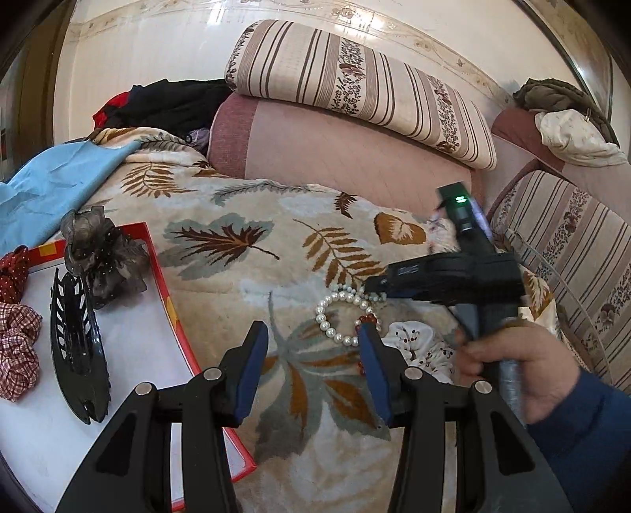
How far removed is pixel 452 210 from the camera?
0.186 metres

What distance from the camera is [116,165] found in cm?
32.2

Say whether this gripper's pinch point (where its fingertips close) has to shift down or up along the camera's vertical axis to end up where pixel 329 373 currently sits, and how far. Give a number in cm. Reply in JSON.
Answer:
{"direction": "down", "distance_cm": 5.7}

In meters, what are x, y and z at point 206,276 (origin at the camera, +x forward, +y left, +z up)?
(0.231, 0.109, -0.012)

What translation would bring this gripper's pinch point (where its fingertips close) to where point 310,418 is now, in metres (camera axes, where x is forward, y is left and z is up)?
(0.023, 0.002, -0.079)

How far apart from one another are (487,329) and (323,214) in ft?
1.040

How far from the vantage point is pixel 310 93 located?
40.1 cm

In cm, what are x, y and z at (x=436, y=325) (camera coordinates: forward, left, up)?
(26.9, -15.2, -7.6)

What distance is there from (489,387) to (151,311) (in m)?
0.232

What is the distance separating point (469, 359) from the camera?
6.13 inches

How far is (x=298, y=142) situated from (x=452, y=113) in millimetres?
427

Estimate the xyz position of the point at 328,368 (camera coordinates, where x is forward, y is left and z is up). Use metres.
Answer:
(0.193, -0.013, -0.088)

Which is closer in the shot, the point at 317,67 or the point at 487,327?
the point at 487,327

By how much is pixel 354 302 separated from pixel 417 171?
45.0 cm

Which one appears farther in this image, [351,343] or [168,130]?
[168,130]

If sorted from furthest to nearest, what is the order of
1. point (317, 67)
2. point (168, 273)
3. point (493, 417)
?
point (317, 67) → point (168, 273) → point (493, 417)

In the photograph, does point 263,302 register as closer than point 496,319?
No

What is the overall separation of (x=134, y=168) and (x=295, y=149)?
1.131 feet

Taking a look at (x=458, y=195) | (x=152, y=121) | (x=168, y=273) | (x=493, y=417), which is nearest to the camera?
(x=493, y=417)

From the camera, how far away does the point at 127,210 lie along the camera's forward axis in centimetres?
27.2

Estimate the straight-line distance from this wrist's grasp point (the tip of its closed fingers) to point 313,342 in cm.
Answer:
8.6

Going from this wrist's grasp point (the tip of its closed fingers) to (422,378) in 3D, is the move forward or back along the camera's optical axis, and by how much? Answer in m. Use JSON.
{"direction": "back", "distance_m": 0.058}

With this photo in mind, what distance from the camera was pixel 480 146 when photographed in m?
0.490

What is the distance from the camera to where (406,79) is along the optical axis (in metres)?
0.458

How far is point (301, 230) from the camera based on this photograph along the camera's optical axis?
0.348 meters

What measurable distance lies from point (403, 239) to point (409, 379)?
376 mm

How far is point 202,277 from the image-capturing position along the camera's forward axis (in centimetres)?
22.7
